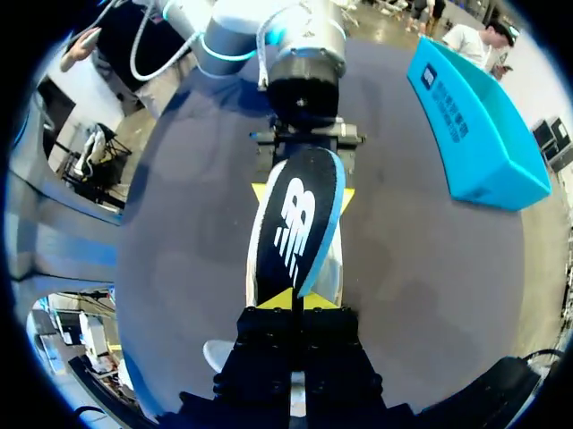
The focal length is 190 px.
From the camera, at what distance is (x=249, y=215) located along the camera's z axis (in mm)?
257

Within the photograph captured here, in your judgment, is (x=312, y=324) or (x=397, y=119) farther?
(x=397, y=119)

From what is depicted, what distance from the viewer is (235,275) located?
0.777 feet

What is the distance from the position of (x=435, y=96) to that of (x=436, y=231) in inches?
10.75

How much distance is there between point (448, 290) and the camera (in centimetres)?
21.1

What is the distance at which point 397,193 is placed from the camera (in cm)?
25.4

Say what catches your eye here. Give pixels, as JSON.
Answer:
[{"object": "insole", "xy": [300, 219]}]

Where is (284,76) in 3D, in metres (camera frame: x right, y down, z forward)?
(-0.012, -0.120, 0.123)

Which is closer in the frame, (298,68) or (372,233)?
(298,68)

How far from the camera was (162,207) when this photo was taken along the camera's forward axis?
269 mm

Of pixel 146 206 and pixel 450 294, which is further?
pixel 146 206

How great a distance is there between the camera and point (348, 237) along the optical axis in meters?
0.243

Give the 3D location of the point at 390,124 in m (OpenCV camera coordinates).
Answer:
(0.169, -0.176, 0.286)

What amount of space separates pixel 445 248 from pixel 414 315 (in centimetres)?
11.6

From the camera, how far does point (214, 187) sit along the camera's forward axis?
0.891 ft

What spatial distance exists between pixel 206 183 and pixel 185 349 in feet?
0.911

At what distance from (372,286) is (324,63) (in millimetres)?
260

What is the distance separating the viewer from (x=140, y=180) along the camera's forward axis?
0.950 ft
